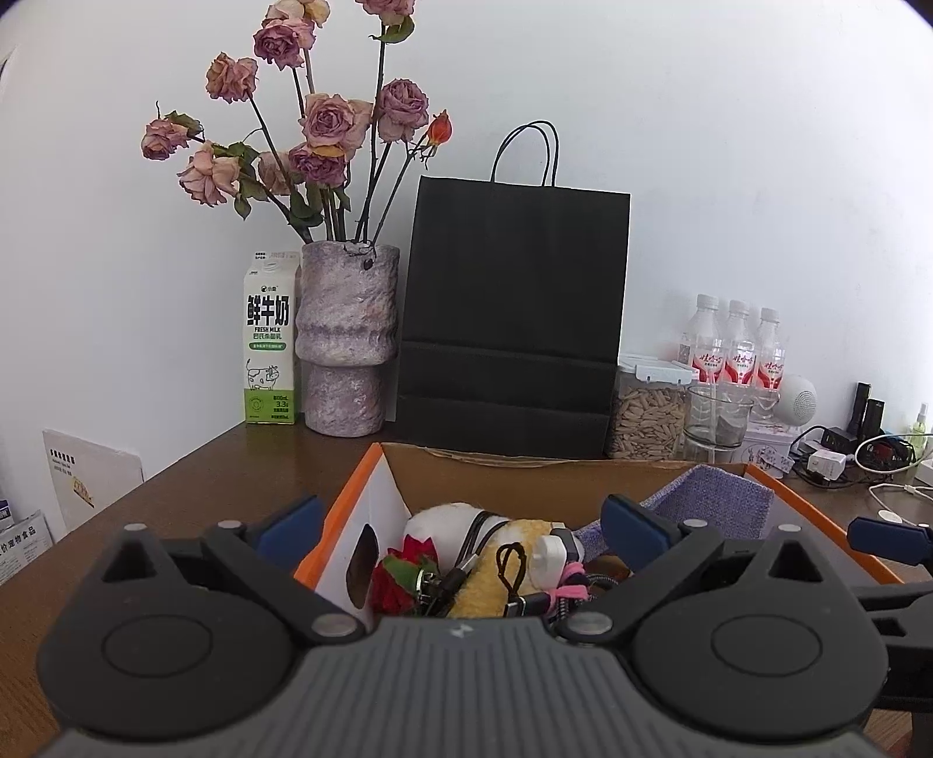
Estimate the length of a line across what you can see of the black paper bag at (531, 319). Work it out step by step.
Actual size ≈ 25.2 cm
Endpoints: (404, 308), (619, 328)
Size in pixels = √((619 − 404)² + (328 − 308)²) = 216 px
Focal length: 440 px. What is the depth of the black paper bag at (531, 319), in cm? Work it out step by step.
Distance from the camera = focal length × actual size ÷ size in pixels = 440 × 25.2 ÷ 216 = 51.3 cm
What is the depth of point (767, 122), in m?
0.50
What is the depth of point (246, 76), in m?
0.36
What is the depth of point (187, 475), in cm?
38.1
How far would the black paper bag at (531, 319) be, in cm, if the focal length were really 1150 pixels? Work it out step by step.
Distance from the camera = focal length × actual size ÷ size in pixels = 1150 × 25.2 ÷ 216 = 134.2 cm
